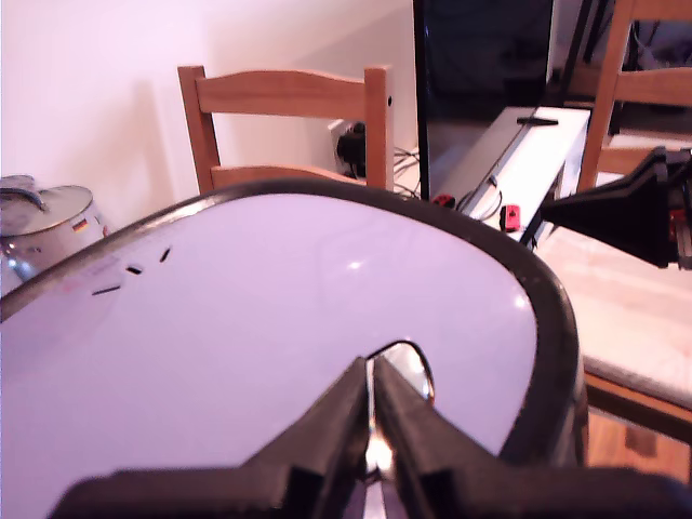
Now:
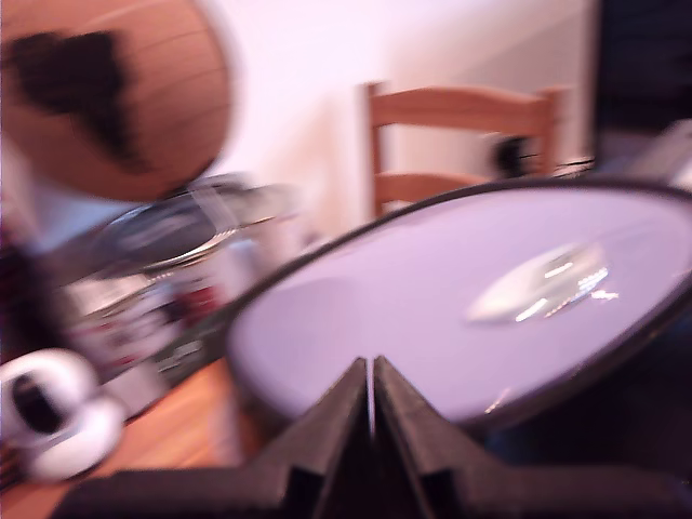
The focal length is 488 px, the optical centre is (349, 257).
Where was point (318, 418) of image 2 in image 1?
on the gripper
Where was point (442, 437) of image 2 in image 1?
on the gripper
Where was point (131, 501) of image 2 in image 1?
on the gripper
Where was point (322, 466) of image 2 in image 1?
on the gripper
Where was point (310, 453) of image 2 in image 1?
on the gripper
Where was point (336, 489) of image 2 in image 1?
on the gripper
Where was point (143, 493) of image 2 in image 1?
on the gripper
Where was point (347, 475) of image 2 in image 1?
on the gripper
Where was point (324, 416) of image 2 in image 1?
on the gripper
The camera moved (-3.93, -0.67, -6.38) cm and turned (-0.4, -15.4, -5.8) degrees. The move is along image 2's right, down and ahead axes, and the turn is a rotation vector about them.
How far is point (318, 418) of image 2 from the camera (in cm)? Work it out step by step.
Match in image 1: it moves with the camera, so can't triangulate
Depth by eye ≈ 9.6 cm
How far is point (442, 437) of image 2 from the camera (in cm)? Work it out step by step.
Match in image 1: it moves with the camera, so can't triangulate
Depth by eye ≈ 8.8 cm
